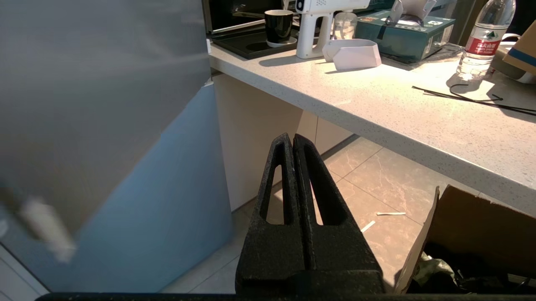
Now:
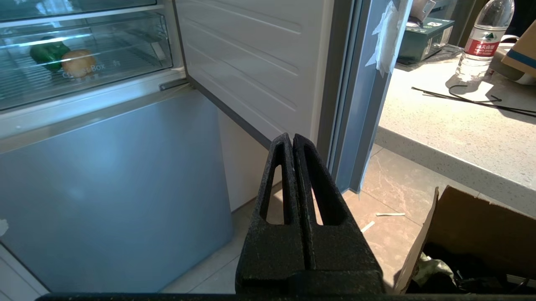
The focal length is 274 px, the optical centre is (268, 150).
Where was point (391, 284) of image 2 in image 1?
[391, 284]
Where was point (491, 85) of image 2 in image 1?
[492, 84]
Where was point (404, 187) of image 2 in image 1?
[405, 186]
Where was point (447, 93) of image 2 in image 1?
[448, 92]
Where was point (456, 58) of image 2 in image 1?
[457, 57]
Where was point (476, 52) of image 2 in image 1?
[477, 51]
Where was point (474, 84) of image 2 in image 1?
[475, 83]
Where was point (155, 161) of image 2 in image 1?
[154, 161]
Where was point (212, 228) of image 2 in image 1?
[212, 228]
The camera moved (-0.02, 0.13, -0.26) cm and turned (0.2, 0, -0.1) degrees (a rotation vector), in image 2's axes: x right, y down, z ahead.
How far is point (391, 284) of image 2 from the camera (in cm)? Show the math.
Same point in image 1: (391, 284)
Lens distortion: small
Without the rotation = (391, 284) rotated by (-0.2, 0, 0.1) degrees = (391, 285)
Parallax in y = 285 - 284 = 1 px, too small to triangulate
Depth by eye ≈ 111.6 cm
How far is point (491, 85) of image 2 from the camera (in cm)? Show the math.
Same point in image 1: (492, 84)
Lens distortion: small
Without the rotation = (492, 84) rotated by (-0.2, 0, 0.1) degrees = (492, 85)
Parallax in x = 492 - 491 = 1 px, too small to triangulate
Depth by eye ≈ 65.8 cm
